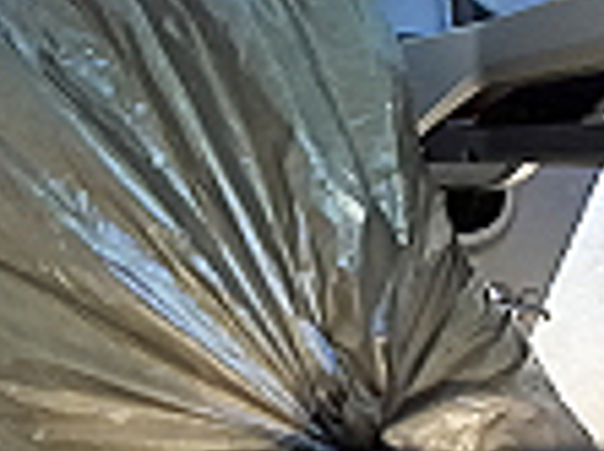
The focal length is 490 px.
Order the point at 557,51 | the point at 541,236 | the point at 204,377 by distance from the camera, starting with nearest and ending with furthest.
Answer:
the point at 204,377 < the point at 557,51 < the point at 541,236

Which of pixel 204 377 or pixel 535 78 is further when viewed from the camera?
pixel 535 78

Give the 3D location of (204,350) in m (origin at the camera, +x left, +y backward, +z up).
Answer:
(0.024, -0.117, -0.030)

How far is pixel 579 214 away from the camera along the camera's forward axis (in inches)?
22.46

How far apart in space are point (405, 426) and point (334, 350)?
1.00 inches

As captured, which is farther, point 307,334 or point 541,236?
point 541,236

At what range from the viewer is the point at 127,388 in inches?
4.77

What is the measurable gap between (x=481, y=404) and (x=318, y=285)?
0.053 metres

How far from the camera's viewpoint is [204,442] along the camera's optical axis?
0.117 m

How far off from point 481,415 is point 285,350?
0.180 ft

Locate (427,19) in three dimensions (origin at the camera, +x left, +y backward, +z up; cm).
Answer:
(-12.6, -52.6, 21.3)

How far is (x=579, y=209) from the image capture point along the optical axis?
57.0cm

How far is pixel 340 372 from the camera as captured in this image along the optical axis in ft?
0.389

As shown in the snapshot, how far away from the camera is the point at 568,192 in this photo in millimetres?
562

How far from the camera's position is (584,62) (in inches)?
9.30

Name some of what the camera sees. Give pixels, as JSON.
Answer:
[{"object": "trash bag", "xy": [100, 247]}]

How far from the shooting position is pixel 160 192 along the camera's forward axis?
12.3 centimetres

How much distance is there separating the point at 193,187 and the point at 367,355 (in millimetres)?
60
